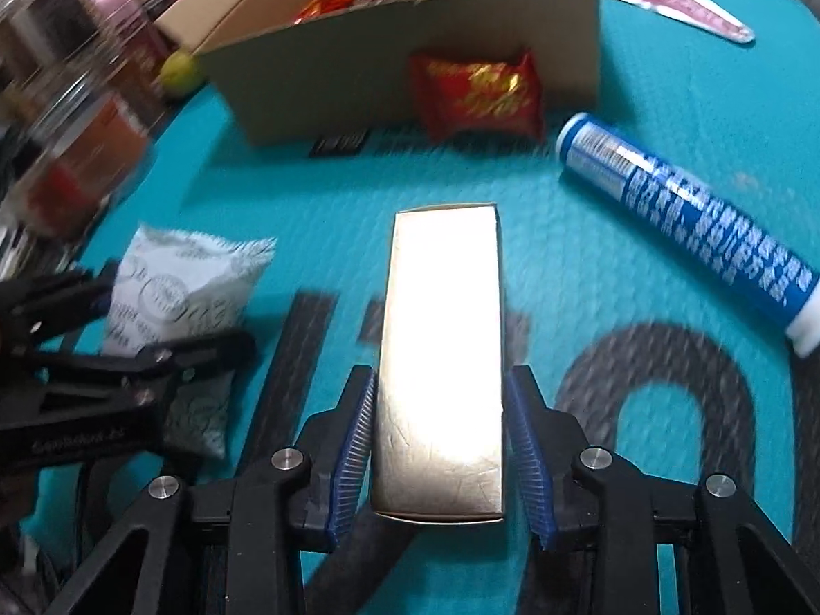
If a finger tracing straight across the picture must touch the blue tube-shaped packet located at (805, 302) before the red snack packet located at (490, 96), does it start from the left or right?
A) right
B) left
A
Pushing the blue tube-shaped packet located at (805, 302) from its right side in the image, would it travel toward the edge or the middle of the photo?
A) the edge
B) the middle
B
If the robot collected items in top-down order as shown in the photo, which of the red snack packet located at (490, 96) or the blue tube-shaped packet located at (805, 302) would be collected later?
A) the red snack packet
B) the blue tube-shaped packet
B
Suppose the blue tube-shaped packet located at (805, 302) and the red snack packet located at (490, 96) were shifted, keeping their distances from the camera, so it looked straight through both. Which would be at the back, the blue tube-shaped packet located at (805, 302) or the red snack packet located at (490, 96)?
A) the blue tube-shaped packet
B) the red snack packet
B
